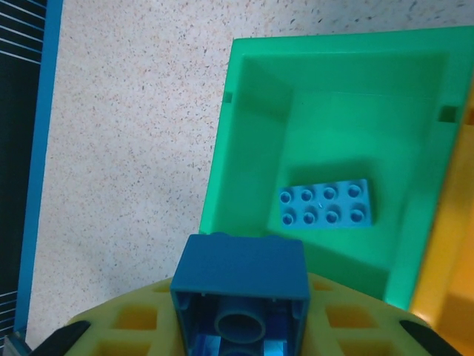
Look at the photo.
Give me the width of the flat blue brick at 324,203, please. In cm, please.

3.1cm

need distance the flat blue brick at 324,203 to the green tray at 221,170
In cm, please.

7.7cm

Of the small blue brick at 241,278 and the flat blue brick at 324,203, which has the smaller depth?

the small blue brick

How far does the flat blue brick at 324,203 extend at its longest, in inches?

2.5in

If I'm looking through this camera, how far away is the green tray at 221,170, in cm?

17.9cm

